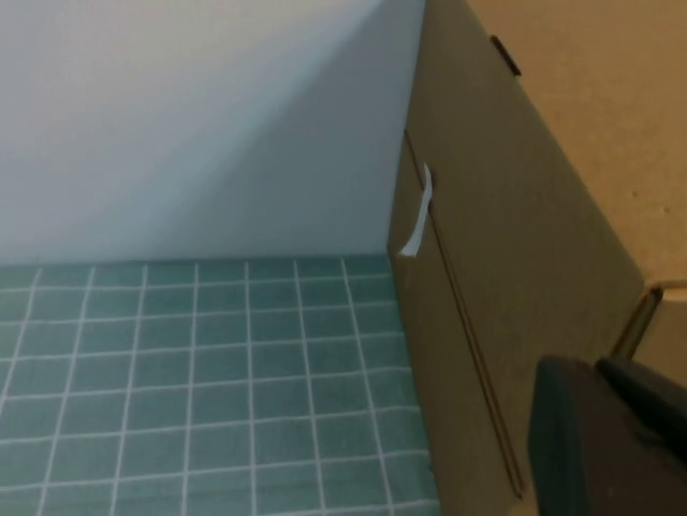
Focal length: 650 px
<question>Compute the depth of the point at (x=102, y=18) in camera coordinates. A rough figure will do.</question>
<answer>0.51 m.</answer>
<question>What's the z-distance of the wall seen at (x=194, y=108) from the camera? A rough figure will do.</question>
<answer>0.56 m.</answer>
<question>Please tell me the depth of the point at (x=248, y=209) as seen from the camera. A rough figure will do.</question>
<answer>0.64 m.</answer>
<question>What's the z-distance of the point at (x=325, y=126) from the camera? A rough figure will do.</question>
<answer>0.59 m.</answer>
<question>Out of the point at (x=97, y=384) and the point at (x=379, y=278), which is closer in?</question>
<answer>The point at (x=97, y=384).</answer>
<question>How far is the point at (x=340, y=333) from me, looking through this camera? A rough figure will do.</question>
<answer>0.61 m.</answer>
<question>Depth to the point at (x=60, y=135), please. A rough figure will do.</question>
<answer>0.57 m.</answer>
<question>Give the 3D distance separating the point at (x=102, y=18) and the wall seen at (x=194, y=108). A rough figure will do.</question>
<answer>0.10 m.</answer>
